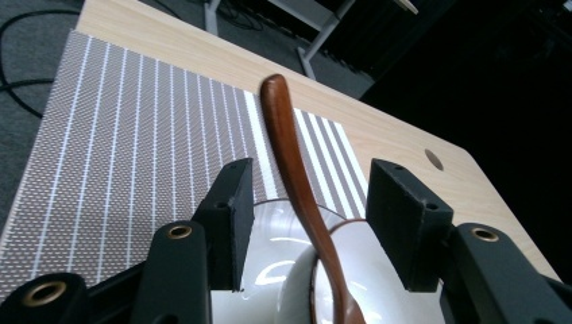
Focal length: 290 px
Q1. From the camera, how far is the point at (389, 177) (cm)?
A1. 8.9 centimetres from the camera.

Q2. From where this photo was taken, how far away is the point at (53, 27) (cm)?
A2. The depth is 107.7 centimetres.

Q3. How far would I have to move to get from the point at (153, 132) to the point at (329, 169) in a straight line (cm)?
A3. My estimate is 18.2 centimetres.

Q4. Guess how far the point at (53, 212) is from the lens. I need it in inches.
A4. It's about 5.9 inches away.

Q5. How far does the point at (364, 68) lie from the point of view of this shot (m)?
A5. 2.665 metres.

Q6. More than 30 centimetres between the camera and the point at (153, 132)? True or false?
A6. false

